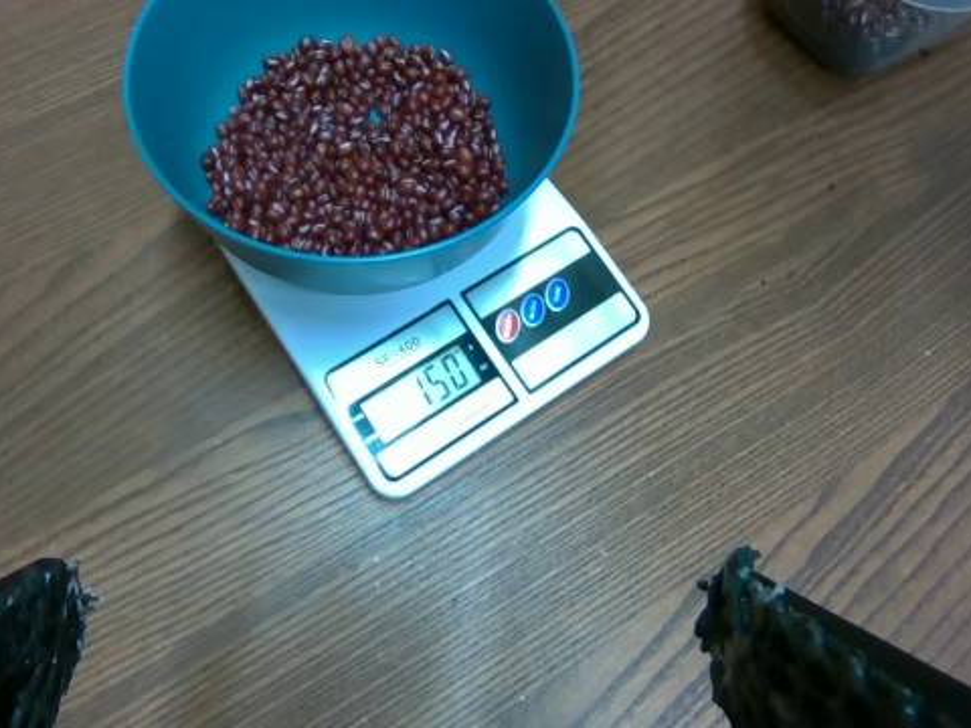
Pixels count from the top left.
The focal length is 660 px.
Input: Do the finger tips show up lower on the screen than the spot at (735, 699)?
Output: Nope
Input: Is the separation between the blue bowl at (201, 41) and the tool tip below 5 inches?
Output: Nope
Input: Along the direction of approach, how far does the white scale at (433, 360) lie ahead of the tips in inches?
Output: Roughly 7.6 inches
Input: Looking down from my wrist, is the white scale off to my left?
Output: Nope
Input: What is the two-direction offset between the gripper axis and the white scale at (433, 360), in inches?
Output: 0.5 inches to the right / 2.1 inches down
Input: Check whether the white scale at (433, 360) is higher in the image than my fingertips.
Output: Yep
